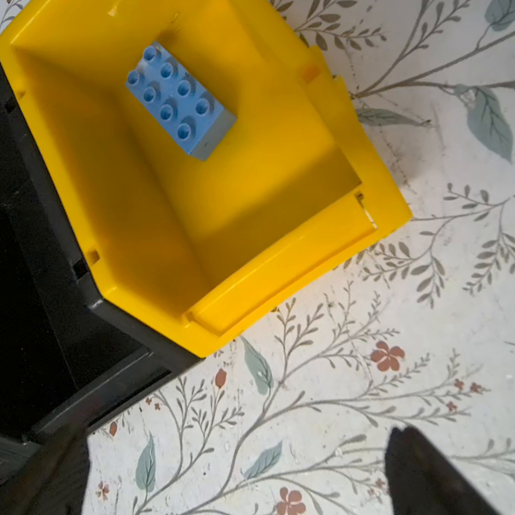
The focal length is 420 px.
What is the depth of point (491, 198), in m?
0.193
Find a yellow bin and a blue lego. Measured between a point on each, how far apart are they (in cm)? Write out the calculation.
Yellow bin: at (208, 238), depth: about 24.5 cm
Blue lego: at (191, 115), depth: about 23.3 cm
Offset across the image: about 6.4 cm
Depth offset = 24.5 - 23.3 = 1.2 cm
Straight-line distance = sqrt(offset across the image^2 + depth offset^2) = sqrt(6.4^2 + 1.2^2) = 6.5 cm
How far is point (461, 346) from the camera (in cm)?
19.4
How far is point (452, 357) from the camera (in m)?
0.195
